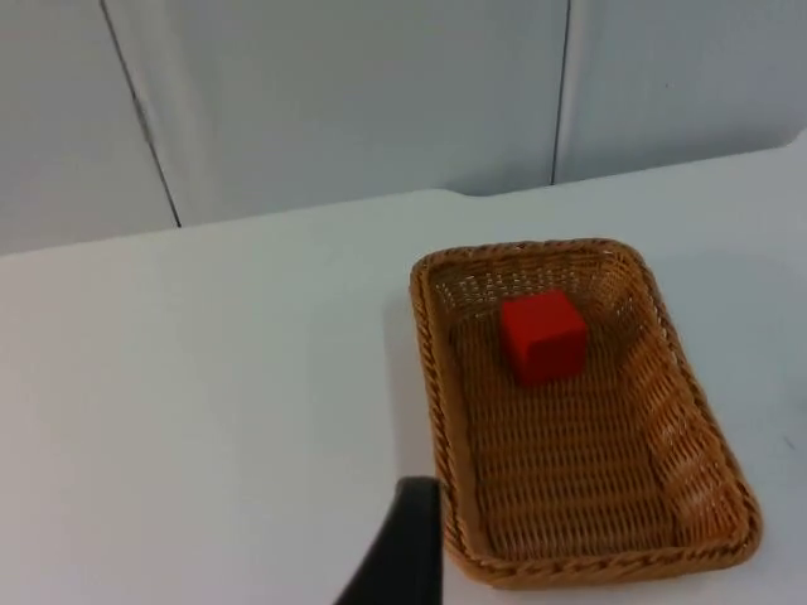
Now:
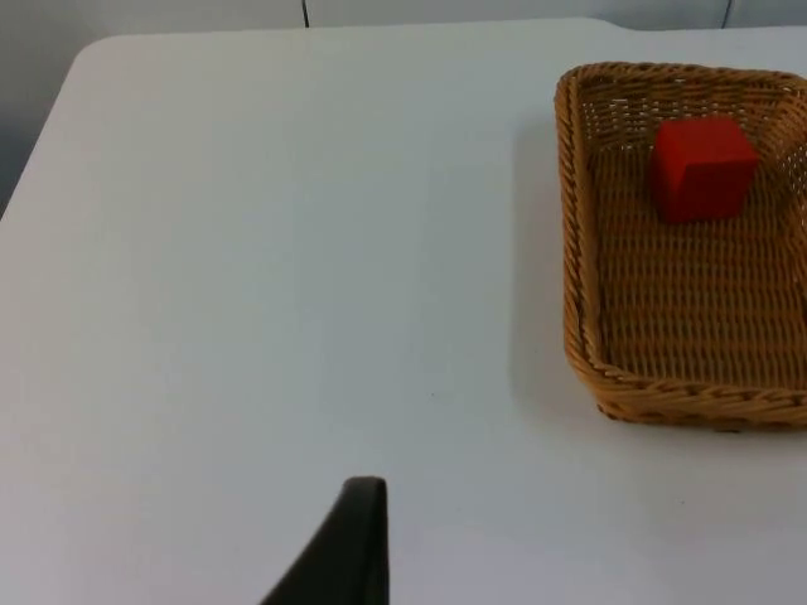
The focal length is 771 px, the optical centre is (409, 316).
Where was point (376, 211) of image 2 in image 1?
[262, 407]
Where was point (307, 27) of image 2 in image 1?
[177, 226]
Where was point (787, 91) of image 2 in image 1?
[607, 254]
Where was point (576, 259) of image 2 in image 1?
[444, 449]
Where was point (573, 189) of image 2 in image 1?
[434, 379]
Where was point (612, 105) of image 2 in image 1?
[461, 282]
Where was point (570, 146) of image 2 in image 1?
[428, 336]
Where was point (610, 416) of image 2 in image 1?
[497, 588]
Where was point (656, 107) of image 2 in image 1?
[499, 280]
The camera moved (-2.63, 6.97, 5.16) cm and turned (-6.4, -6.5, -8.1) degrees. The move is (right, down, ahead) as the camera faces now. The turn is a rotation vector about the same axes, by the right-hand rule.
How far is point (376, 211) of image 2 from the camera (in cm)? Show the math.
Same point in image 1: (262, 407)
Lens distortion: small
With the camera's turn undone = (262, 407) rotated by (6.4, 6.5, 8.1) degrees = (346, 305)
Disparity in y = 305 − 211 = 94 px
Pixels from centre = 305 − 316 = -11 px
Depth = (focal length × move down − pixels from centre × move ahead) ÷ disparity = (771 × 6.97 − (-11) × 5.16) ÷ 94 = (5373.87 − (-56.76)) ÷ 94 = 5430.63 ÷ 94 = 57.8 cm
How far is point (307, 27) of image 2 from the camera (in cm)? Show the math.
Same point in image 1: (177, 226)
Lens distortion: small
With the camera's turn undone = (177, 226) rotated by (6.4, 6.5, 8.1) degrees = (286, 115)
Disparity in y = 115 − 27 = 88 px
Pixels from centre = 115 − 316 = -201 px
Depth = (focal length × move down − pixels from centre × move ahead) ÷ disparity = (771 × 6.97 − (-201) × 5.16) ÷ 88 = (5373.87 − (-1037.16)) ÷ 88 = 6411.03 ÷ 88 = 72.9 cm
